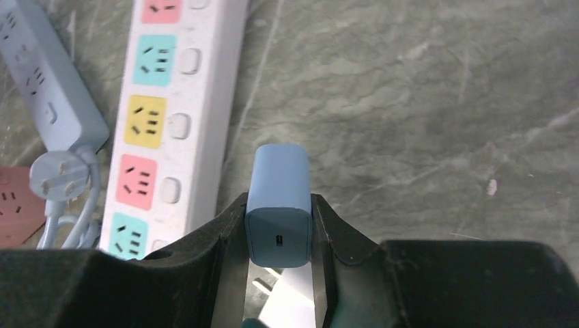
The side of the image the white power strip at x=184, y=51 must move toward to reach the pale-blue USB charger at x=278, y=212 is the right.
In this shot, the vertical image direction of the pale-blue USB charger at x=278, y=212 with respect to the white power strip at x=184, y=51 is down.
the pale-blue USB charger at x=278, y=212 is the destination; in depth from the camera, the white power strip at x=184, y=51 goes closer
